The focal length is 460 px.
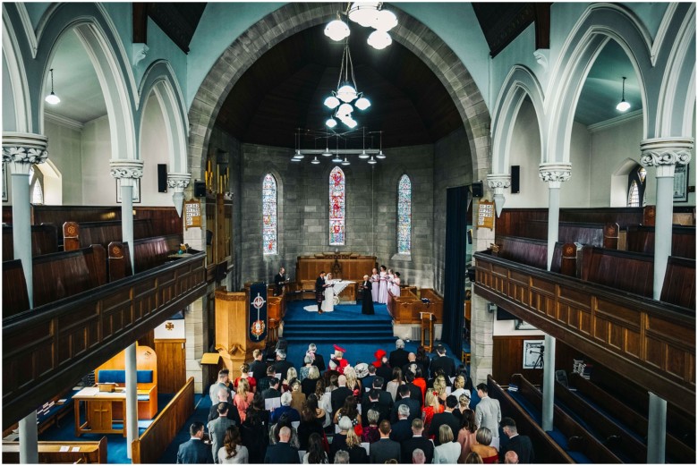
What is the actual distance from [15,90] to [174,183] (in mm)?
6058

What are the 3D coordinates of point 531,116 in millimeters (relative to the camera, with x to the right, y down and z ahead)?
(4943, -3158, 12570)

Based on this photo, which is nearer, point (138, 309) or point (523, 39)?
point (138, 309)

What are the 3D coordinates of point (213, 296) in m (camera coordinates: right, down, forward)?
(-3.81, 1.78, 13.00)

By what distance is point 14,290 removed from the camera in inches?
195

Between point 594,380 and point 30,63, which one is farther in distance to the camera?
point 594,380

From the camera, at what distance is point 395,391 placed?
7.95 meters

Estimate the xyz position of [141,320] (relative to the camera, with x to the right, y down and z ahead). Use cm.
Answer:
(-343, 145, 767)

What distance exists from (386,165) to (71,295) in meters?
15.4

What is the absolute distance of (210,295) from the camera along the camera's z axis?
12.8 metres

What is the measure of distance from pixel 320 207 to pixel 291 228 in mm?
1631

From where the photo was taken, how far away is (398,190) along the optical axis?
19922 millimetres

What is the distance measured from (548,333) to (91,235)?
8.45m

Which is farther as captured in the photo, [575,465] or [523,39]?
[523,39]

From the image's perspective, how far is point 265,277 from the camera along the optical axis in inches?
762

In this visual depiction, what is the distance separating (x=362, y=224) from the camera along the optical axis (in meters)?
20.6

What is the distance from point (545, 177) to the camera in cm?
907

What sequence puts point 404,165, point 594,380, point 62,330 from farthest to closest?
1. point 404,165
2. point 594,380
3. point 62,330

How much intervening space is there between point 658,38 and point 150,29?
350 inches

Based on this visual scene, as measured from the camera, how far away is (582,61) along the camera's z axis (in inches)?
328

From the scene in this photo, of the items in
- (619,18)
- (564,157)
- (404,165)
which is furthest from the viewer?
(404,165)

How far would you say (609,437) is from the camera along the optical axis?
7949 mm

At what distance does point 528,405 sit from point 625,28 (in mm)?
8136
